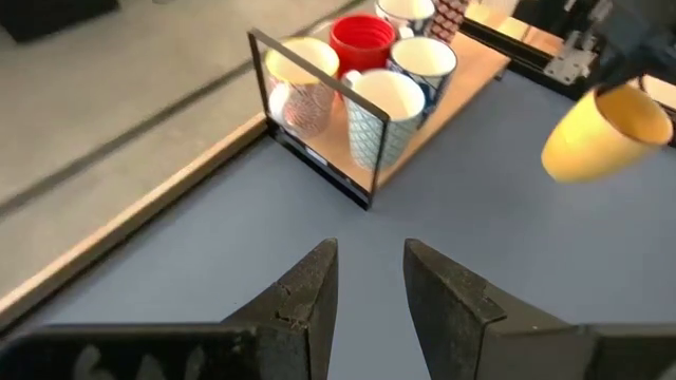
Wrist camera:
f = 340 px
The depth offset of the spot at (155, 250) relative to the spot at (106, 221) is -945 millimetres.
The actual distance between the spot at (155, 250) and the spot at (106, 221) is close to 1187 millimetres.
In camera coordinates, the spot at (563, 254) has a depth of 458 millimetres.
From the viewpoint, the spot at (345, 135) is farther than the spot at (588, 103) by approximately 127 millimetres.
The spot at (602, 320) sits 413 millimetres from the camera.
